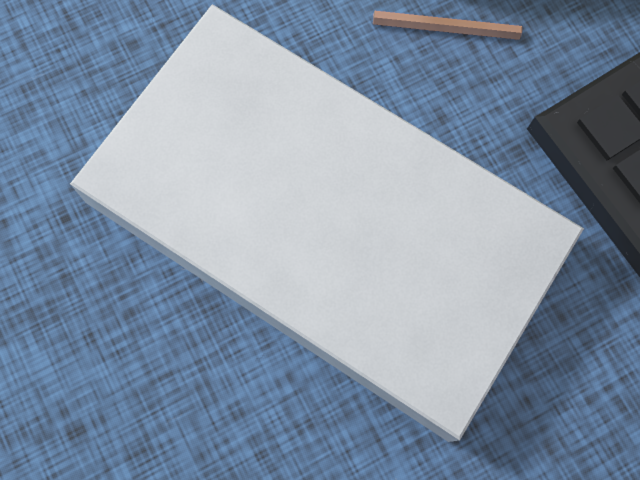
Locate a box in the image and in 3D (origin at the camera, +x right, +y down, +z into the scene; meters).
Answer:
(331, 220), at (0.004, -0.006, 0.244)

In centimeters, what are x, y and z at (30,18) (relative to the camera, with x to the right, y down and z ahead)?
(-10.3, -7.9, 28.3)

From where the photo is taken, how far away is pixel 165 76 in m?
0.256

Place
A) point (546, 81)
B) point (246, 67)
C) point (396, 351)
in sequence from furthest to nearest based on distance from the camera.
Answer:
point (546, 81)
point (246, 67)
point (396, 351)

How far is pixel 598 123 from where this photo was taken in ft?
0.847

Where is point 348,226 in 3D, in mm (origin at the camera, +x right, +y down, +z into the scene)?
(9, -4, 244)

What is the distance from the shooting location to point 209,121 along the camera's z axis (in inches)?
9.92

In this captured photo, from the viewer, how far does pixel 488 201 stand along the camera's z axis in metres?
0.247

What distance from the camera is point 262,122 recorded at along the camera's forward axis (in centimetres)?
25.2

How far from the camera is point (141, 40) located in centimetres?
28.1

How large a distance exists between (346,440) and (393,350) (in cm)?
3.5

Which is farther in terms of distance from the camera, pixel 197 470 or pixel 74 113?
pixel 74 113

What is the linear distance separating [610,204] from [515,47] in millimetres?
69

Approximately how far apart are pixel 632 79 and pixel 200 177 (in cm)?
14.7

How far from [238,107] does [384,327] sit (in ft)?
0.275

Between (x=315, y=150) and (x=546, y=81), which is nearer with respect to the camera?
(x=315, y=150)

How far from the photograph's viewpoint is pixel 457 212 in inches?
9.67

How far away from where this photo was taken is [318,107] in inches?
10.00
